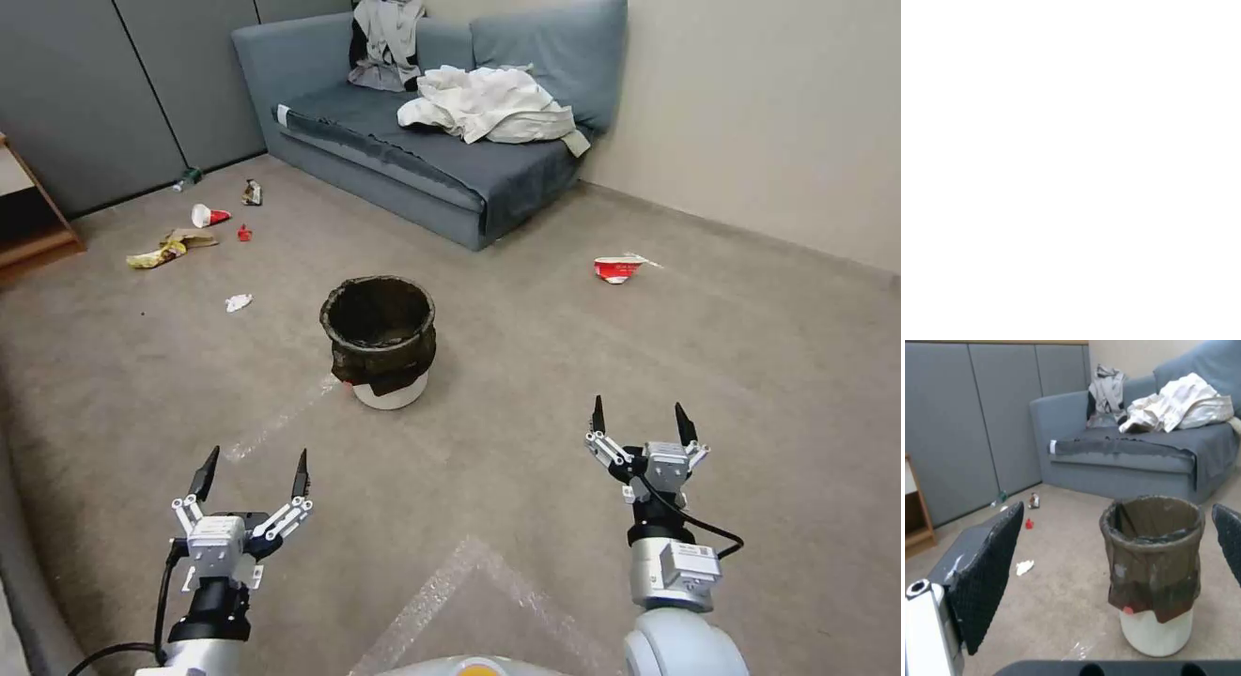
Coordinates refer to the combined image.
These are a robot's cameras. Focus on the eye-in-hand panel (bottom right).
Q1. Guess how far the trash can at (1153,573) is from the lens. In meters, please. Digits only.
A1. 0.48

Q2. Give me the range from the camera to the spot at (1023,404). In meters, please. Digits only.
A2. 2.07

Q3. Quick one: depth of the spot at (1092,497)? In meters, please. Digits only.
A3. 1.64

